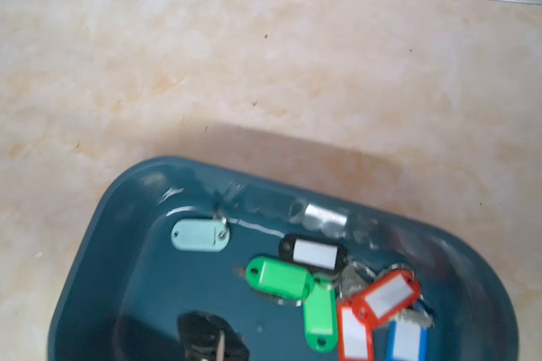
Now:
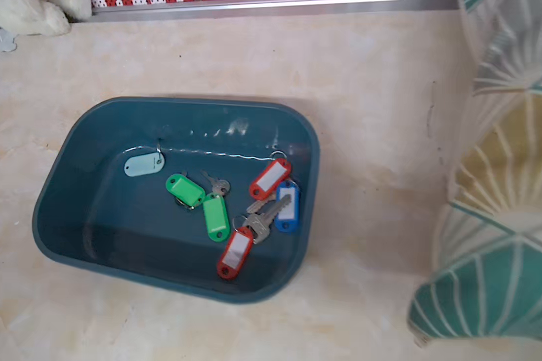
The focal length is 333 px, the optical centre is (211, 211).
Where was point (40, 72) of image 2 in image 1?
[66, 30]
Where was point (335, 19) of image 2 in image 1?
[512, 10]
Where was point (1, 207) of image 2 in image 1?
[18, 226]
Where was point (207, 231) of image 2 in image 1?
[305, 331]
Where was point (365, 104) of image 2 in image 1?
out of view
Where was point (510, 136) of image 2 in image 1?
out of view
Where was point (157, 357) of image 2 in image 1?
out of view
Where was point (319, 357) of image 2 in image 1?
out of view
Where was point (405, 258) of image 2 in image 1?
out of view
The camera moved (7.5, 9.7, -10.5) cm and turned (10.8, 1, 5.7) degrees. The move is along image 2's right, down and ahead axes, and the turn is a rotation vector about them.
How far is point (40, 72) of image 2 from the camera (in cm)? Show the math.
Same point in image 1: (66, 30)
Lens distortion: small, but non-square pixels can throw off triangulation
Estimated depth: about 50.0 cm
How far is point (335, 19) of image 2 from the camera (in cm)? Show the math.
Same point in image 1: (512, 10)
Lens distortion: small, but non-square pixels can throw off triangulation
Estimated depth: about 40.2 cm
